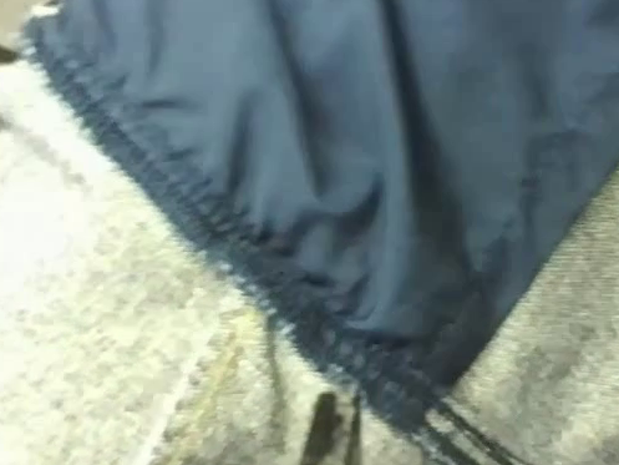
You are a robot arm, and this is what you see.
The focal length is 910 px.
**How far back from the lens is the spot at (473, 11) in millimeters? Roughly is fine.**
Depth: 198 millimetres.

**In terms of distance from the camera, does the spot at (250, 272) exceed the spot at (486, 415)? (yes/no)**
No

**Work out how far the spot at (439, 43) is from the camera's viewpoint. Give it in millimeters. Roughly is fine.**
Close to 197 millimetres.

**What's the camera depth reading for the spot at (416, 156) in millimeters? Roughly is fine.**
Roughly 197 millimetres from the viewpoint.

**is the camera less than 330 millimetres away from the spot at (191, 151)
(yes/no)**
Yes

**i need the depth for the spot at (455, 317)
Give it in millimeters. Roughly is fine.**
Its depth is about 205 millimetres.

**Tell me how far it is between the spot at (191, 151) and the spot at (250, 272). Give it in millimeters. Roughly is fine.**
~28 millimetres

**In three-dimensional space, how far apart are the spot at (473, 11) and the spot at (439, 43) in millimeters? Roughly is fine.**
Estimated: 10 millimetres.

